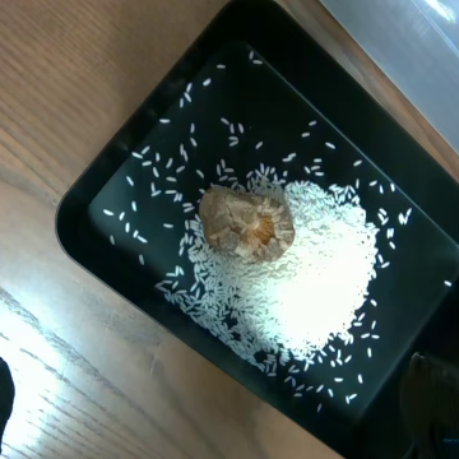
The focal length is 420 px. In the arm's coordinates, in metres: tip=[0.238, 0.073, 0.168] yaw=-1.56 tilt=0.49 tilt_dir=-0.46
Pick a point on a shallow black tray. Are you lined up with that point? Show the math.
Shallow black tray: pixel (295, 89)
Going straight down, the gripper lands at: (141, 277)
Offset right in the picture ~ 0.102 m
Offset up in the picture ~ 0.127 m
Picture right, in the arm's axes = (cos(yaw), sin(yaw)) = (cos(-1.56), sin(-1.56)) = (0.011, -1.000)
Picture up, in the arm's axes = (-sin(yaw), cos(yaw)) = (1.000, 0.011)
Move = offset right * picture right + offset up * picture up = 0.102 * (0.011, -1.000) + 0.127 * (1.000, 0.011) = (0.128, -0.101) m
New position = tip + move = (0.238, 0.073) + (0.128, -0.101) = (0.366, -0.028) m
Distance to move = sqrt(0.128**2 + (-0.101)**2) = 0.163 m
Lined up (within 0.02 m)? 0.163 >= 0.02, so no
